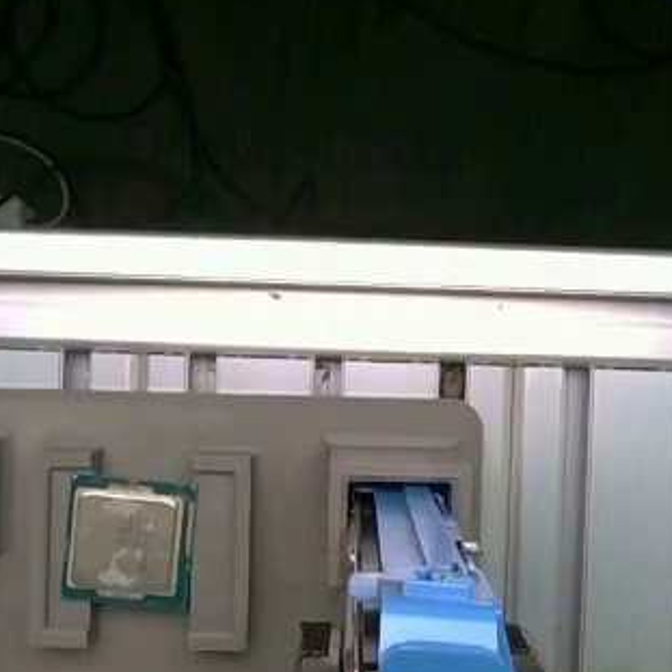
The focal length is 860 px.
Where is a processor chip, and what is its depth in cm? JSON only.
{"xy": [128, 526], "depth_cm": 25.0}
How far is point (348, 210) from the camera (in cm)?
109.5
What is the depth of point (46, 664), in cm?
26.1
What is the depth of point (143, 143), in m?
1.092
